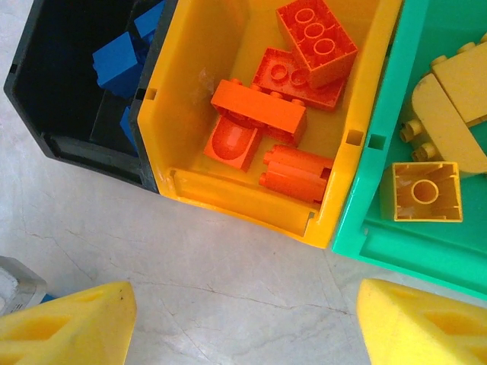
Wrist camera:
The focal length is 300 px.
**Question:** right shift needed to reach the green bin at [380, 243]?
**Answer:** yes

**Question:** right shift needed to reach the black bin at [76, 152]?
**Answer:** no

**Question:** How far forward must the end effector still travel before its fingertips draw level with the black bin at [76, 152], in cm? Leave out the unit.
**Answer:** 15.6

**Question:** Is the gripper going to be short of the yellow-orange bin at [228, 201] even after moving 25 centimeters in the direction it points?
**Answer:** no

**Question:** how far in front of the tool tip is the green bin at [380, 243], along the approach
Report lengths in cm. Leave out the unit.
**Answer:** 6.2

